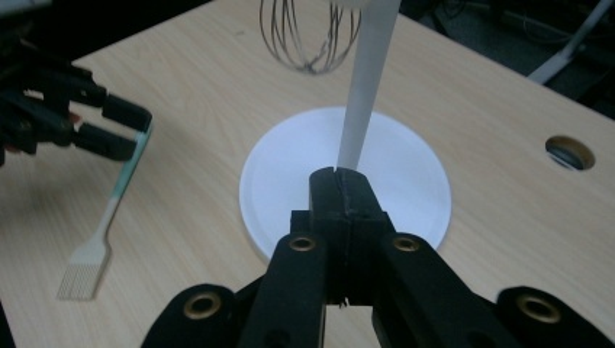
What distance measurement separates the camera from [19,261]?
28.8 cm

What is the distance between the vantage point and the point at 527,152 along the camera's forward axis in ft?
1.15

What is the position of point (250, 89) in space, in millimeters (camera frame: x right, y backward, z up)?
(-74, -413, 111)

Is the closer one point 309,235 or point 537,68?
point 309,235

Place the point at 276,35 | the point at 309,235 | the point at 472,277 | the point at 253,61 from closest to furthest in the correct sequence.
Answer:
the point at 309,235 → the point at 472,277 → the point at 253,61 → the point at 276,35

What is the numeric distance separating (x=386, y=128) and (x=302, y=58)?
6.82 inches

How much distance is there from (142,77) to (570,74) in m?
1.65

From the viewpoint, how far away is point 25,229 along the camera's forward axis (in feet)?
1.00

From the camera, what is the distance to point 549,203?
314 millimetres

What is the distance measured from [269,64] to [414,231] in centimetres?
29.8

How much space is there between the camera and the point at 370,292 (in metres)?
0.08

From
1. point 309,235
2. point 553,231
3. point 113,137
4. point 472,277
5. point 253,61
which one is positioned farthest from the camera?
point 253,61

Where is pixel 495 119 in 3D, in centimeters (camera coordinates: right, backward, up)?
(22.7, -37.7, 6.5)

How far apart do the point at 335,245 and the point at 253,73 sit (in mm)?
393

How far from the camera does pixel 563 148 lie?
355 mm

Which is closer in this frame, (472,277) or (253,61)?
(472,277)

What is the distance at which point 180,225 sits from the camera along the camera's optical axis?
1.002ft

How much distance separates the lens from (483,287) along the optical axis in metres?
0.27

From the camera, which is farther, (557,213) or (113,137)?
(557,213)

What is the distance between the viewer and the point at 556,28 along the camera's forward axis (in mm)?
1521

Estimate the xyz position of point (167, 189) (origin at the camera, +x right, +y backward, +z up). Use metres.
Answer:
(-0.146, -0.329, -0.016)

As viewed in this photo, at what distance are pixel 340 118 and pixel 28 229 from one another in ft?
1.11

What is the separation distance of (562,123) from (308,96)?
0.31 meters
